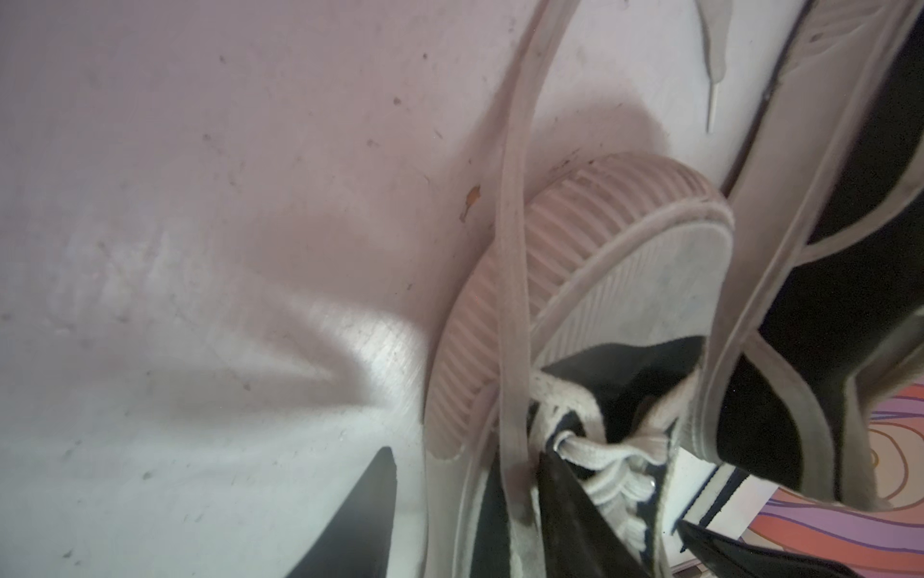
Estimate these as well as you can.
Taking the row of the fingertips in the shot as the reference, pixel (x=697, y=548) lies below it.
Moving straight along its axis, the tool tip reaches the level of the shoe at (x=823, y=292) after 0.04 metres.
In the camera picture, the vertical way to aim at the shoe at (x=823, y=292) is up.
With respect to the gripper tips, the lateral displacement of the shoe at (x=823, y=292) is 0.13 metres to the right.
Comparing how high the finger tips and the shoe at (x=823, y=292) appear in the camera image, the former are lower.
